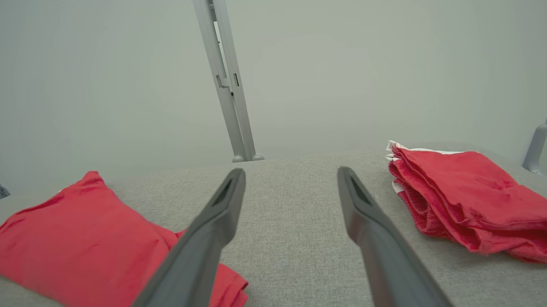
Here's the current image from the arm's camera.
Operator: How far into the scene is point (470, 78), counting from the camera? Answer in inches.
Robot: In camera coordinates, point (470, 78) has a depth of 24.8 in.
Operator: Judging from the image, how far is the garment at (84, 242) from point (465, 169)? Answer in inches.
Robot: The segment joining the garment at (84, 242) and point (465, 169) has a length of 18.6 in.
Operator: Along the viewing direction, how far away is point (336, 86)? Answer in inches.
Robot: Point (336, 86) has a depth from the camera of 26.1 in.
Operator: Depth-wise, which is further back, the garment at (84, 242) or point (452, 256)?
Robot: Checking the garment at (84, 242) against point (452, 256), the farther from the camera turns out to be the garment at (84, 242).
